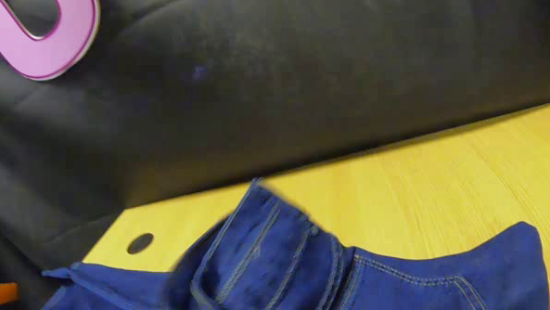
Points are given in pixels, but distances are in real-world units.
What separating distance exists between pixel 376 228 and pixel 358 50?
0.841 feet

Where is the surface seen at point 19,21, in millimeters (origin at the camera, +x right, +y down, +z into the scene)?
(-400, -289, 319)

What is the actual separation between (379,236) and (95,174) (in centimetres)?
49.6

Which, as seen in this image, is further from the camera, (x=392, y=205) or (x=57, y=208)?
(x=57, y=208)

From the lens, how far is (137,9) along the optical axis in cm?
33.9

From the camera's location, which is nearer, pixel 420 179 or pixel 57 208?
pixel 420 179

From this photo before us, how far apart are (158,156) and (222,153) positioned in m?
0.11

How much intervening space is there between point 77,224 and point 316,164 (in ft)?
1.78

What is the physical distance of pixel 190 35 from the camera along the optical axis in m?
0.36

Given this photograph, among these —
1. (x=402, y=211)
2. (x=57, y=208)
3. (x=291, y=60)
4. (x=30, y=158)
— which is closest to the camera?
(x=402, y=211)

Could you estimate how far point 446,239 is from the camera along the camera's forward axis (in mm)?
262

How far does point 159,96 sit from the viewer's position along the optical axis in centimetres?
41.1

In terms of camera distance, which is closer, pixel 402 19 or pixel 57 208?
pixel 402 19

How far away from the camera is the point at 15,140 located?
0.43 m

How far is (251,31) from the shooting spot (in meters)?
0.36

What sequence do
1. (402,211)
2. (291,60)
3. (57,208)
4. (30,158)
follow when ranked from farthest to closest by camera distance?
(57,208)
(30,158)
(291,60)
(402,211)

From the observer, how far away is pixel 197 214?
0.46 m

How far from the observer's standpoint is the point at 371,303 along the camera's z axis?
0.20 meters

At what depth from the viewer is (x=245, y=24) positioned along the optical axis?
358 mm

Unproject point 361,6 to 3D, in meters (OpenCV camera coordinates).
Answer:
(0.130, -0.225, 0.343)

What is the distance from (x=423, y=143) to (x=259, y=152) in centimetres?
26.8

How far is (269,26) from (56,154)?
46.4 centimetres

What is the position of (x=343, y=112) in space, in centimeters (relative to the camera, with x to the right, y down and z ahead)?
(10.2, -7.0, 42.6)
